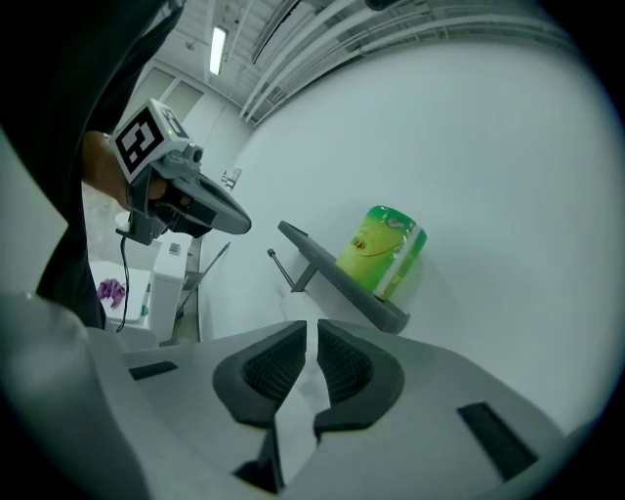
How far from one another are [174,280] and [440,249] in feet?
2.472

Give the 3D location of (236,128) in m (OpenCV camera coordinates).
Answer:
(-1.785, -2.914, 2.792)

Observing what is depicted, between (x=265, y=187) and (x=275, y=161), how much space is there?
0.201 meters

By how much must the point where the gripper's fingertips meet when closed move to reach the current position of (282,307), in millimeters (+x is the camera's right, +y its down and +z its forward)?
(-38, 43, 121)

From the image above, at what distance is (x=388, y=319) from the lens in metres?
0.130

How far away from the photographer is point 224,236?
103.8cm

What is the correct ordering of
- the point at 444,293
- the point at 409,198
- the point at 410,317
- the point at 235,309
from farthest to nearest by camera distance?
the point at 235,309, the point at 409,198, the point at 410,317, the point at 444,293

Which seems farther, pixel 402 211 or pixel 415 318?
pixel 402 211

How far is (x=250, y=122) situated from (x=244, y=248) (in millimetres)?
3975

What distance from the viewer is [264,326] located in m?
0.395

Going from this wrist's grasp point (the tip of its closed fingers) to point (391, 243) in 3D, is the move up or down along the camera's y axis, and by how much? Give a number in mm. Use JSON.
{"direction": "up", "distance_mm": 58}

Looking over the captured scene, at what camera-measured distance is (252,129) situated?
296.5cm

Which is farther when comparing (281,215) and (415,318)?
(281,215)

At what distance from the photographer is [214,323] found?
2.243 ft

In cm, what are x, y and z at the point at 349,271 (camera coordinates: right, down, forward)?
(5.0, 3.1, 18.4)

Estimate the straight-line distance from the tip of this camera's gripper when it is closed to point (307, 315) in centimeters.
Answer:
10.5

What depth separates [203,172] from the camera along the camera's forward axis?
9.411 feet

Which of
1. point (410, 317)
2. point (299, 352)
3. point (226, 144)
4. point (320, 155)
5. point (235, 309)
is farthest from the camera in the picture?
point (226, 144)

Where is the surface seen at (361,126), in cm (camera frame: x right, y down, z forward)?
(16.7, -39.4, 38.5)

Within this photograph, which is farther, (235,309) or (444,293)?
(235,309)

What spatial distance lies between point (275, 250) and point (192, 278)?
45.21 inches

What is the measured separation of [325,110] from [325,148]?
0.396m

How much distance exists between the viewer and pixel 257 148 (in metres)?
1.446

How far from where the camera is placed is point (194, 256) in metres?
1.715

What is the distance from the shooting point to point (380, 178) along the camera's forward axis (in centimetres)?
29.0

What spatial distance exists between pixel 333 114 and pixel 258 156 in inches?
37.32

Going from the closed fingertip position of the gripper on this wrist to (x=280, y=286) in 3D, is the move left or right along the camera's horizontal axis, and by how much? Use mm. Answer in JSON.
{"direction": "left", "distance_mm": 76}
